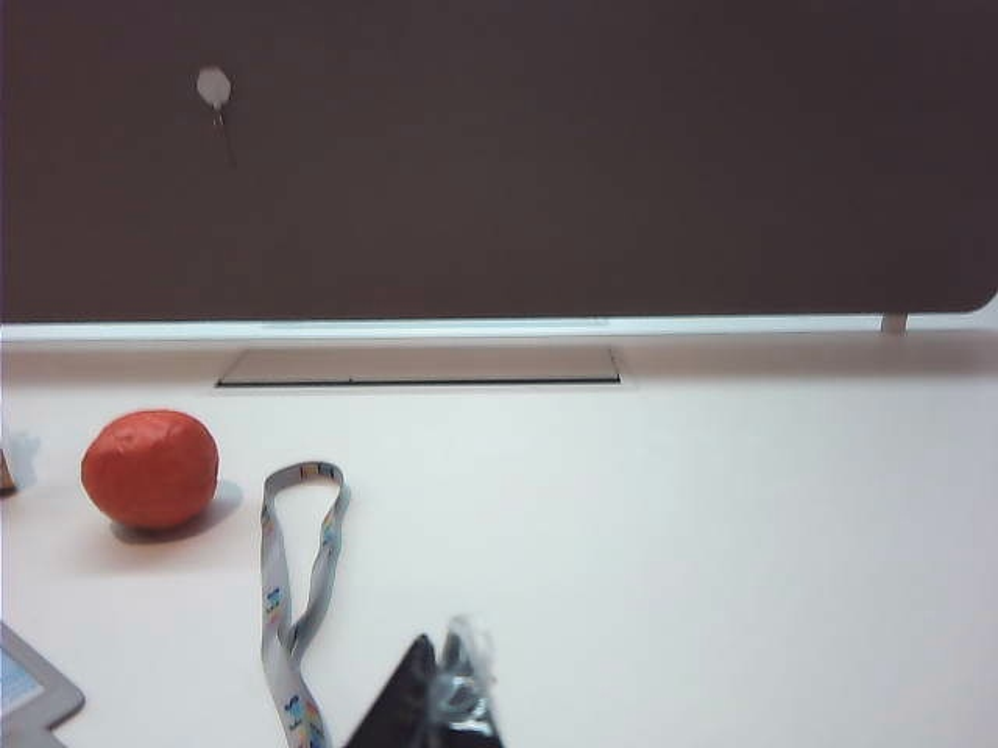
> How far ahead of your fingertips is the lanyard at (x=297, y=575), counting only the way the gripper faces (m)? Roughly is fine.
0.21 m
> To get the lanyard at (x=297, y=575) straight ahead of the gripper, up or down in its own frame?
down
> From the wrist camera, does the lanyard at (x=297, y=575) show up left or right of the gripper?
left
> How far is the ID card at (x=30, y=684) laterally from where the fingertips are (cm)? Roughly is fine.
21 cm to the left
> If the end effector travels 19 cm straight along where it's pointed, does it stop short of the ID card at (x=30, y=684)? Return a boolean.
false
